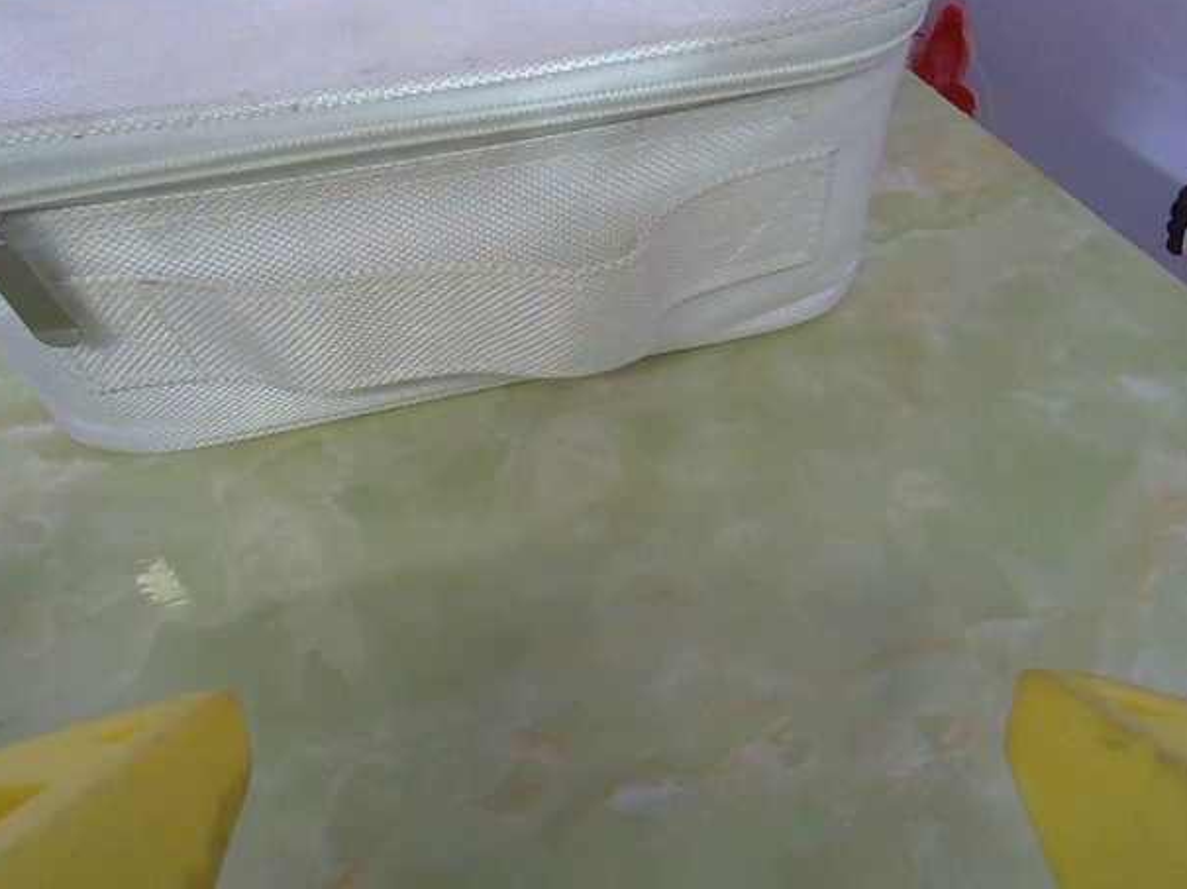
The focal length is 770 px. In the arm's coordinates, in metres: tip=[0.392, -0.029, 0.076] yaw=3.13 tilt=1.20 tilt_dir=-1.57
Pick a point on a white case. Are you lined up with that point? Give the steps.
White case: pixel (297, 187)
Spot straight below the gripper: (641, 862)
Offset right in the picture ≈ -0.064 m
Offset up in the picture ≈ 0.104 m
Picture right, in the arm's axes = (cos(yaw), sin(yaw)) = (cos(3.13), sin(3.13)) = (-1.000, 0.012)
Picture up, in the arm's axes = (-sin(yaw), cos(yaw)) = (-0.012, -1.000)
Move = offset right · picture right + offset up · picture up = -0.064 · (-1.000, 0.012) + 0.104 · (-0.012, -1.000) = (0.063, -0.105) m
New position = tip + move = (0.392, -0.029) + (0.063, -0.105) = (0.455, -0.134) m
Length of the move = √(0.063² + (-0.105)²) = 0.122 m
Lined up (within 0.02 m)? 0.122 ≥ 0.02, so no
